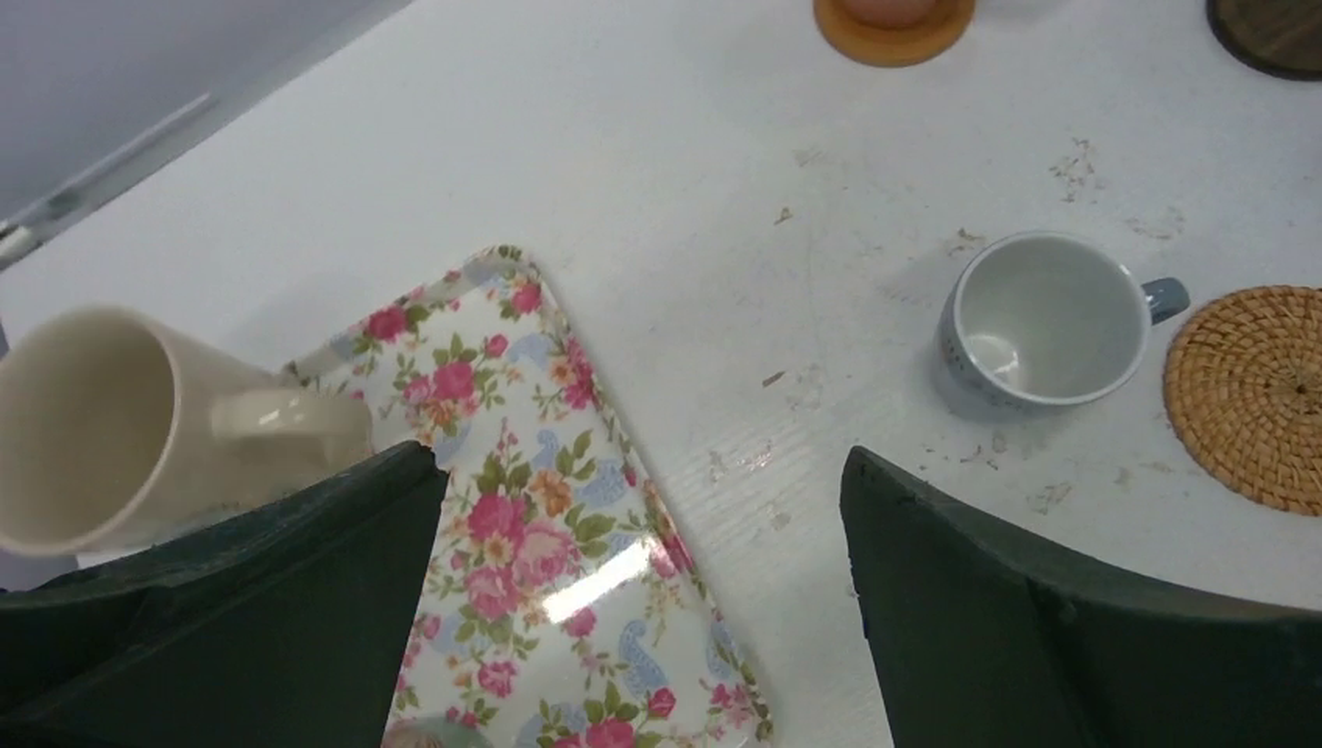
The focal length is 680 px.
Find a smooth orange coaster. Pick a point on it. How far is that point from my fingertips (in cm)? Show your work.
Where the fingertips would meet: at (633, 459), depth ≈ 14.9 cm
Smooth orange coaster: at (887, 47), depth ≈ 37.8 cm
Ahead = object depth − fingertip depth = 37.8 − 14.9 = 22.9 cm
Right of the fingertips ≈ 13.6 cm
Down from the fingertips ≈ -20.6 cm
Total distance = √(ahead² + right² + down²) = √(22.9² + 13.6² + (-20.6)²) = 33.7 cm
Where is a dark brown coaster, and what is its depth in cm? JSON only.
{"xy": [1282, 50], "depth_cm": 34.2}
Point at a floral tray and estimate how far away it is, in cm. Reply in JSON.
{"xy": [571, 653], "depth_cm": 33.0}
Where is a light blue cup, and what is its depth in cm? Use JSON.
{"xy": [1048, 315], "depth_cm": 30.1}
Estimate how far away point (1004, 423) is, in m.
0.325
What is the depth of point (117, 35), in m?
0.413
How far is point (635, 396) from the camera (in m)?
0.360
